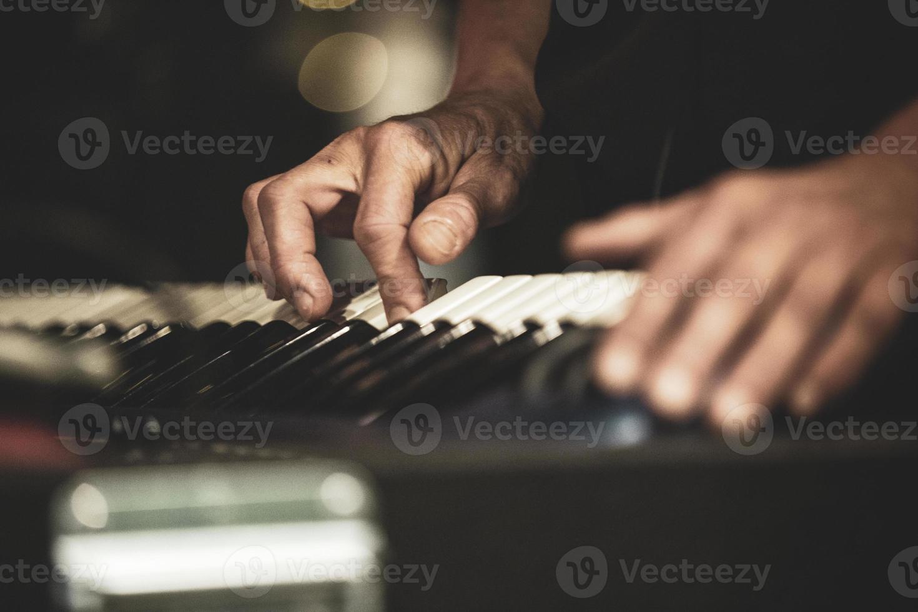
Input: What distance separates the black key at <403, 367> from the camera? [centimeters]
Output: 50.2 centimeters
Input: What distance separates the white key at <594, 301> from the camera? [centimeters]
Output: 52.5 centimeters
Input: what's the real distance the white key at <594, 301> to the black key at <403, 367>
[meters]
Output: 0.094 meters
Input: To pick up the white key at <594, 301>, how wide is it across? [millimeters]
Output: 21 millimeters
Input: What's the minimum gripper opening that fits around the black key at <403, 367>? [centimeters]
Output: 1.0 centimeters
